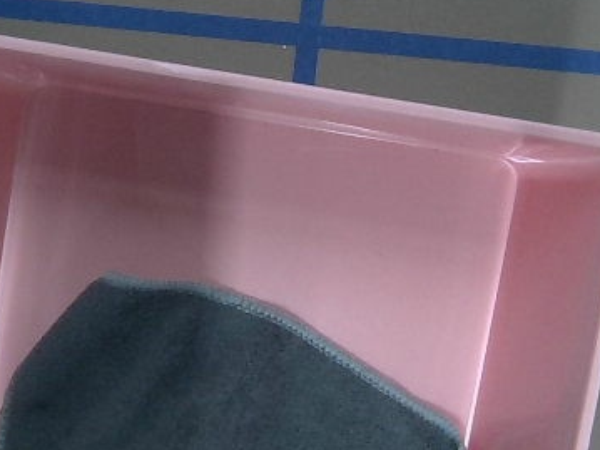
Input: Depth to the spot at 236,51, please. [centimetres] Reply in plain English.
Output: Its depth is about 33.7 centimeters.
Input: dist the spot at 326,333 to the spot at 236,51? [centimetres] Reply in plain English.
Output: Roughly 13.2 centimeters.
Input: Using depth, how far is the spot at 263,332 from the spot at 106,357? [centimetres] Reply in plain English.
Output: Somewhere around 7.1 centimeters.
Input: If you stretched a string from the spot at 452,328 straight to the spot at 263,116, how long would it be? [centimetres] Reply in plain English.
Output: Straight line: 12.5 centimeters.
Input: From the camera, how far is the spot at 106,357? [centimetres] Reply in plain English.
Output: Close to 34.7 centimeters.
